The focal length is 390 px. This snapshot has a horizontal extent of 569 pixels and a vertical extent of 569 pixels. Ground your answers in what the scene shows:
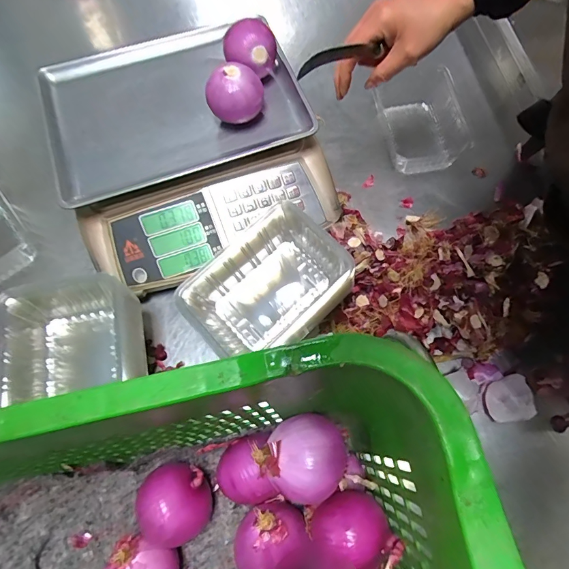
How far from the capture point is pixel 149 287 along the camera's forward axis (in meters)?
0.532

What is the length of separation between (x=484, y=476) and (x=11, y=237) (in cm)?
66.9

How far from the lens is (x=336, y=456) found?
33.8 centimetres

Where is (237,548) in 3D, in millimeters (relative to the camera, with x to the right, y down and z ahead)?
(-45, 258, 372)

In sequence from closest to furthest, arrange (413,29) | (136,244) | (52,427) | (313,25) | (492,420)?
(52,427) → (413,29) → (492,420) → (136,244) → (313,25)

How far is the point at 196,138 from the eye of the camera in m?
0.528

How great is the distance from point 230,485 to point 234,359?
23.7cm

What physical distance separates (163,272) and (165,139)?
0.174 metres

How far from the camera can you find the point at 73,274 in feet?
1.911

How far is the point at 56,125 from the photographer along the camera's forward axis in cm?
52.7

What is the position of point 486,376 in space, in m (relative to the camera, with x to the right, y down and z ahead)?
(0.256, 0.116, 0.465)

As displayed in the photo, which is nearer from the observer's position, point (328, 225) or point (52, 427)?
point (52, 427)

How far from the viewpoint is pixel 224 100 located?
483 mm

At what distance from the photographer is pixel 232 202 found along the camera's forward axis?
532mm

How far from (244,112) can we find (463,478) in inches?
18.22

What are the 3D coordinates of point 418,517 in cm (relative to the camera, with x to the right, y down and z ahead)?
(9.2, 16.0, 25.3)

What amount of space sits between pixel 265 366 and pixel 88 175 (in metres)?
0.414

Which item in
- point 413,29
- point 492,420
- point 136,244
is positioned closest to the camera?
point 413,29

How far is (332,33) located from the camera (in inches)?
30.15

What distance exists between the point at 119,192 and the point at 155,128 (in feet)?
0.344

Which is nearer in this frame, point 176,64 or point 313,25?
point 176,64

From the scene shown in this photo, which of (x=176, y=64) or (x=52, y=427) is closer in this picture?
(x=52, y=427)

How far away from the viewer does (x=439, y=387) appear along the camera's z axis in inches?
7.93
